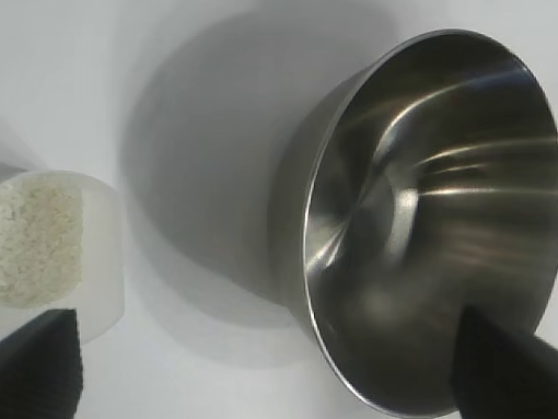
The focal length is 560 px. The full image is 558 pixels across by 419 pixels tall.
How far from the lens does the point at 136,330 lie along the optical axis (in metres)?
0.34

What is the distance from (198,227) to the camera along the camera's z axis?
0.35m

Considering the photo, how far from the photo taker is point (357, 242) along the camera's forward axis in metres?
0.39

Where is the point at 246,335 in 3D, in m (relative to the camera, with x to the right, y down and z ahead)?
(-0.021, 0.084, 0.375)

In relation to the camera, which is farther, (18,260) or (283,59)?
(283,59)

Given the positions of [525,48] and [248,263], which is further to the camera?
[525,48]

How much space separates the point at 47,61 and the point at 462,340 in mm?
264

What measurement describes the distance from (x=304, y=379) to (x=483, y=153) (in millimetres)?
197

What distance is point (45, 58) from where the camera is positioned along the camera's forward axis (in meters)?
0.30

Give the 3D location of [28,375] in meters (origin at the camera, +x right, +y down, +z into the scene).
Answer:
(-0.042, 0.028, 0.094)

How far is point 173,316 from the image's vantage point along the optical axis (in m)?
0.35

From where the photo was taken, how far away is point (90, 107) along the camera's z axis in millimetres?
310

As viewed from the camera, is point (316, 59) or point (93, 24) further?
point (316, 59)

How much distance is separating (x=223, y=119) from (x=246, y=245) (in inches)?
3.27

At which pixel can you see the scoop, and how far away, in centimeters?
(38, 251), 27.3 centimeters

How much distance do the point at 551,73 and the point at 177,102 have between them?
365 millimetres

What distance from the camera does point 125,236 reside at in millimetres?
328

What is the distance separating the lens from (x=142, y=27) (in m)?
0.32
